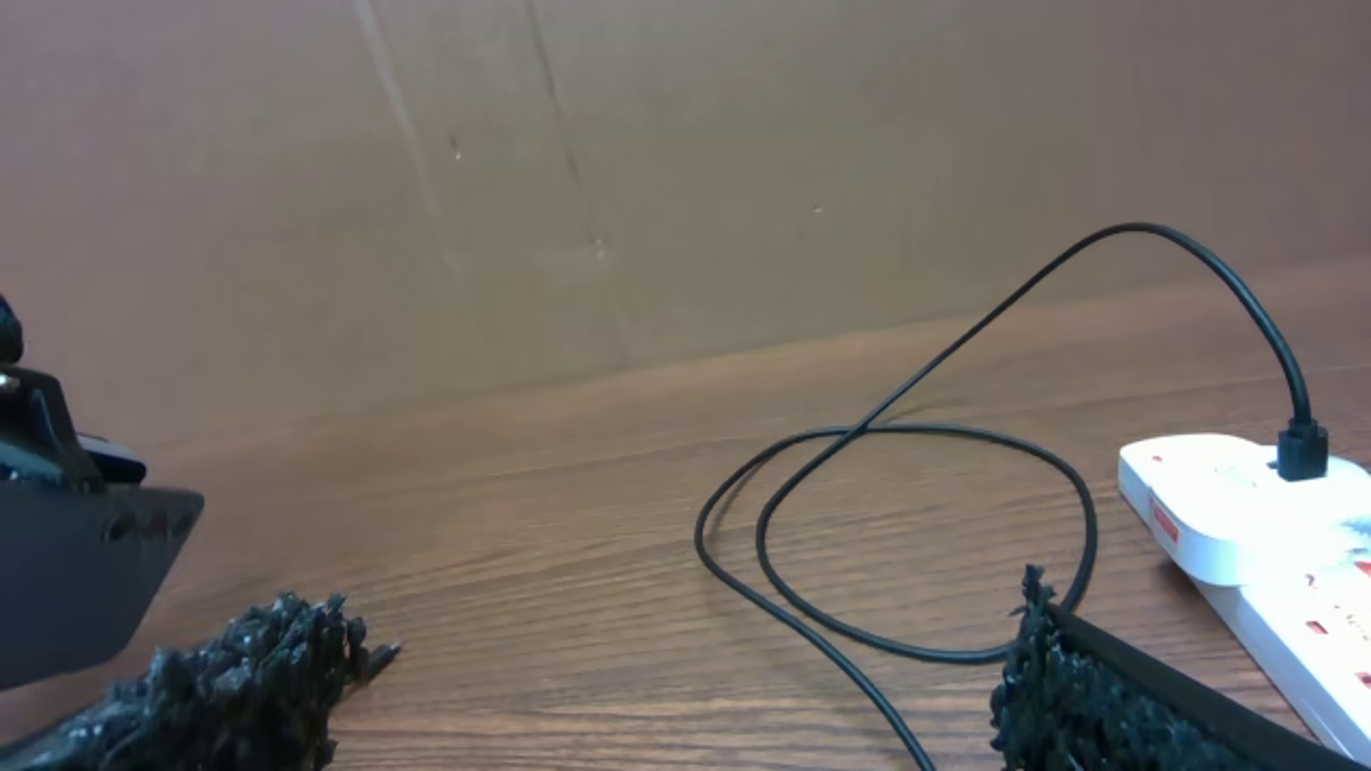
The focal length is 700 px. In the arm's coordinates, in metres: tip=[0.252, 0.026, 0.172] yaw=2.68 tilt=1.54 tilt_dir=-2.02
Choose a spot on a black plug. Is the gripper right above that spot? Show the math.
Black plug: at (1301, 448)
Going straight down, the gripper lands: below the picture
Gap right in the picture ≈ 0.209 m
Gap up in the picture ≈ 0.151 m
Picture right, in the arm's axes = (cos(yaw), sin(yaw)) = (cos(2.68), sin(2.68)) = (-0.895, 0.445)
Picture up, in the arm's axes = (-sin(yaw), cos(yaw)) = (-0.445, -0.895)
Move = gap right × picture right + gap up × picture up = 0.209 × (-0.895, 0.445) + 0.151 × (-0.445, -0.895) = (-0.254, -0.042) m
Goal = tip + move = (0.252, 0.026) + (-0.254, -0.042) = (-0.002, -0.016) m
Length of the move = √((-0.254)² + (-0.042)²) = 0.257 m
Lined up (within 0.02 m)? 0.257 ≥ 0.02, so no
